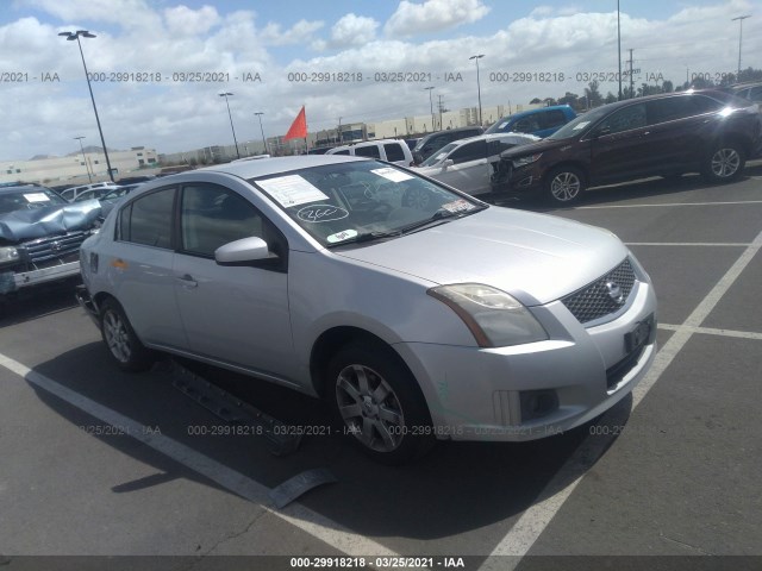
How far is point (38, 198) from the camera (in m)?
9.270
